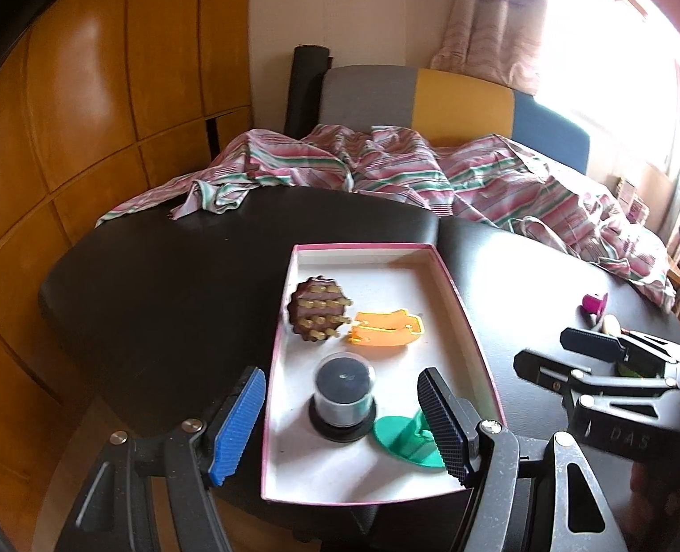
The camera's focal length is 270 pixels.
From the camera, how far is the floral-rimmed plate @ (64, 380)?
no floral-rimmed plate visible

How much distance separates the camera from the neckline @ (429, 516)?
can't see any neckline

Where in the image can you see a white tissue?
no white tissue in this image

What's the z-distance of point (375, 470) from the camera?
17.3 cm

